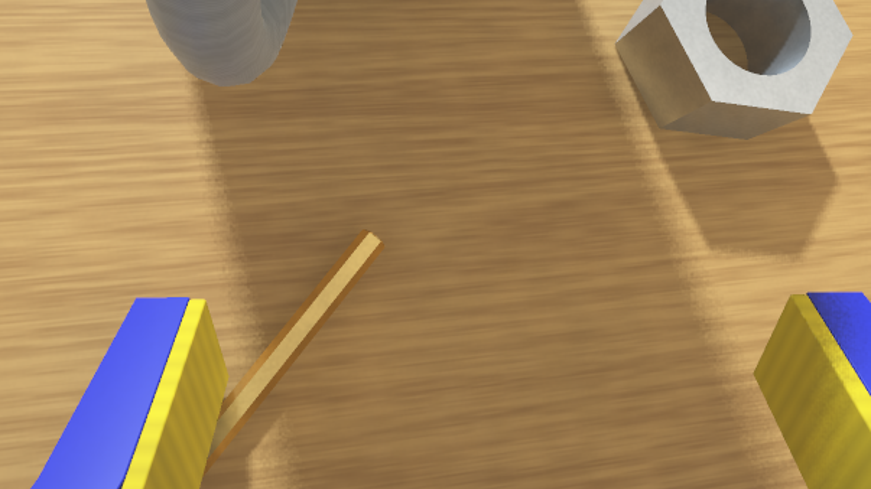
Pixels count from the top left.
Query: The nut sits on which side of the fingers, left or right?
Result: Right.
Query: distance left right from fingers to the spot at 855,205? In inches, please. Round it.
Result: Right by 3 inches.
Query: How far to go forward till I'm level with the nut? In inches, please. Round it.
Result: 2 inches.
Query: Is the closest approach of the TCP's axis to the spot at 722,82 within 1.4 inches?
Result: No.
